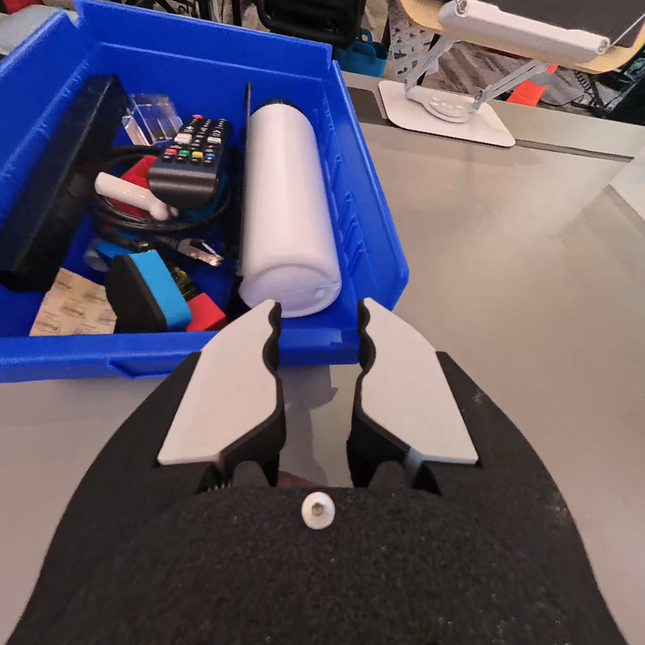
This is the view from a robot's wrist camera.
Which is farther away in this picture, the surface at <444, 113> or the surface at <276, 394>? The surface at <444, 113>
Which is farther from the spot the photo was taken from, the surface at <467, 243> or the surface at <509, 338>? The surface at <467, 243>
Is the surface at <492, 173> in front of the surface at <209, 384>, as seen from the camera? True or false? False
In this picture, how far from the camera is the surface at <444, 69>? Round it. 103 inches
